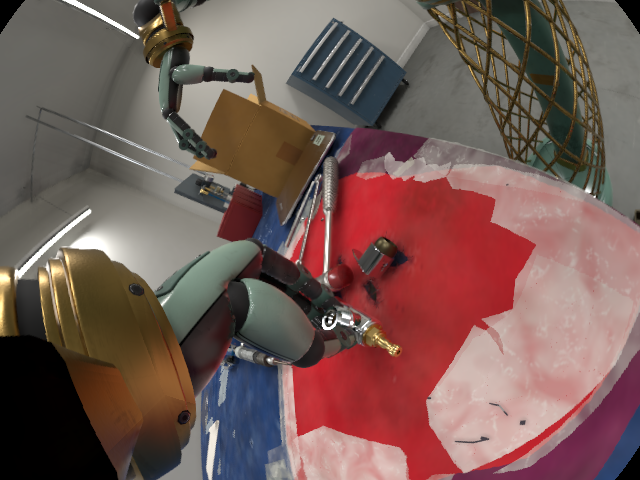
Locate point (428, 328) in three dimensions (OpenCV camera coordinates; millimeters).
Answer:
(73, 59, 134)

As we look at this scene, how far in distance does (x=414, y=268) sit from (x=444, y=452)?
135 millimetres

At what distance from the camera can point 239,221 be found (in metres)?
0.77

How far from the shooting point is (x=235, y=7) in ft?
4.30

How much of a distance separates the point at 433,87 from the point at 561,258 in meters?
2.04

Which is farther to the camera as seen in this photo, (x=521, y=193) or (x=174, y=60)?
(x=174, y=60)

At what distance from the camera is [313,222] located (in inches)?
14.30

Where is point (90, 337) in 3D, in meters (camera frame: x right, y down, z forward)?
(-0.036, 0.015, 0.021)

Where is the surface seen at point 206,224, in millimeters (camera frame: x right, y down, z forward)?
(-1213, -166, 2244)

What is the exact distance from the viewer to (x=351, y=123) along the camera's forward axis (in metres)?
2.24

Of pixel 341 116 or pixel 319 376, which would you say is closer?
pixel 319 376

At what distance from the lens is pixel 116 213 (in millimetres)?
1465

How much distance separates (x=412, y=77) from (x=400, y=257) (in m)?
2.43

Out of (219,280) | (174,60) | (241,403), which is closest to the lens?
(219,280)

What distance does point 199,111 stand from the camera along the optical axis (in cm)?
179.6

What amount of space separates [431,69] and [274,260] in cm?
235.6

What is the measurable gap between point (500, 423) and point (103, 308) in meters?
0.16

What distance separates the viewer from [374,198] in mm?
244

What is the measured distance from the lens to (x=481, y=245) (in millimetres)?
121

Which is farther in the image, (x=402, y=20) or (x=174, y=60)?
(x=402, y=20)

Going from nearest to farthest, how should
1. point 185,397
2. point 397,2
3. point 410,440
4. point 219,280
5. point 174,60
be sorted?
1. point 185,397
2. point 219,280
3. point 410,440
4. point 174,60
5. point 397,2

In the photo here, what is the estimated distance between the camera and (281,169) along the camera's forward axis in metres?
0.61

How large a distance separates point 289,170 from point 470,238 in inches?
21.75
